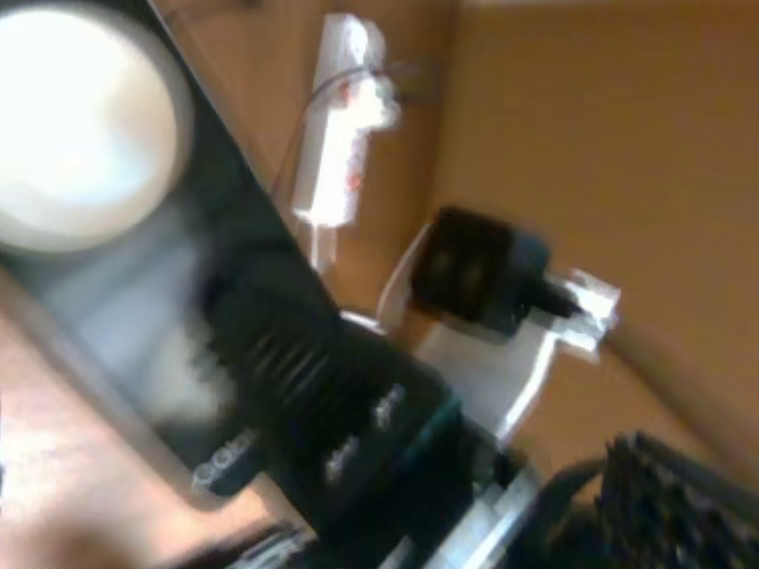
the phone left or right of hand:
Left
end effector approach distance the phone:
2.7 inches
